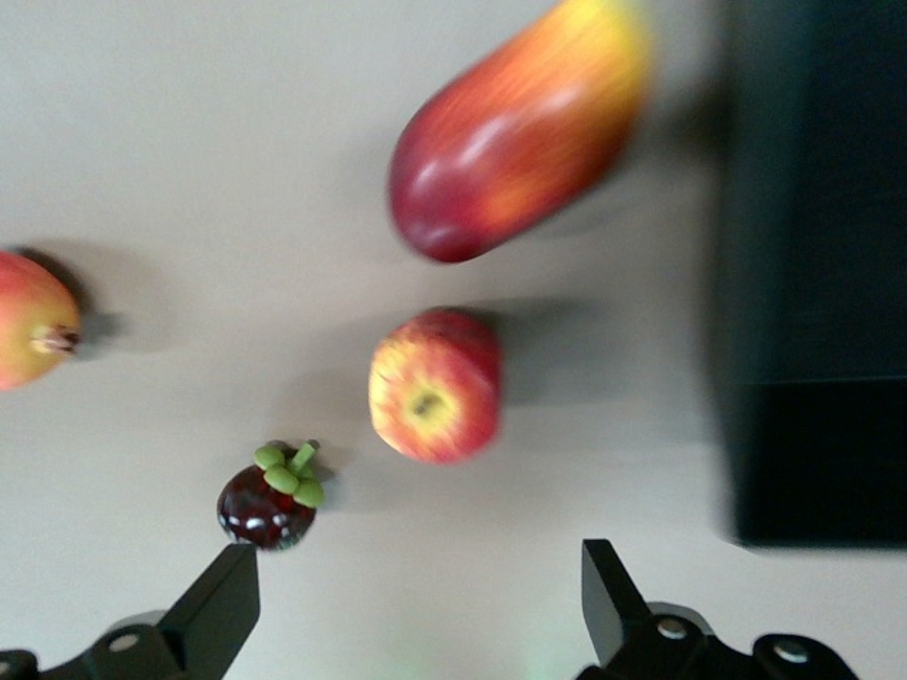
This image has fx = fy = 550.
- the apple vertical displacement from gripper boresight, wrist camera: Up by 1.4 inches
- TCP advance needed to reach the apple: 3.6 inches
